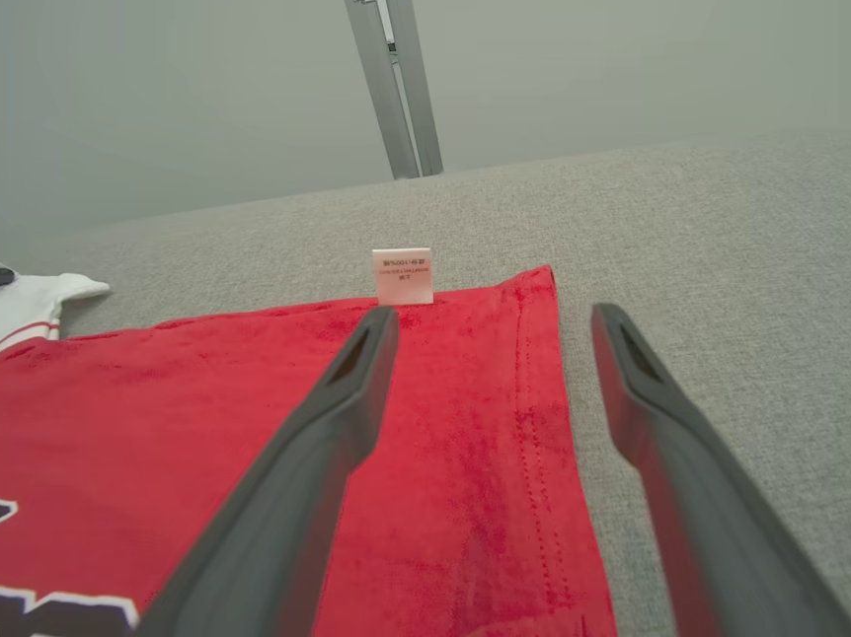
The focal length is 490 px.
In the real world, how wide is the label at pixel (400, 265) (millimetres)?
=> Roughly 26 mm.
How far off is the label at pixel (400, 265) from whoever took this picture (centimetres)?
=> Roughly 22.2 cm.
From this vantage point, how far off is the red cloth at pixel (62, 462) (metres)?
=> Roughly 0.194 m.
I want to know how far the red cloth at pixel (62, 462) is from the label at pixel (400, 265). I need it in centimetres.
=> Roughly 16.1 cm.
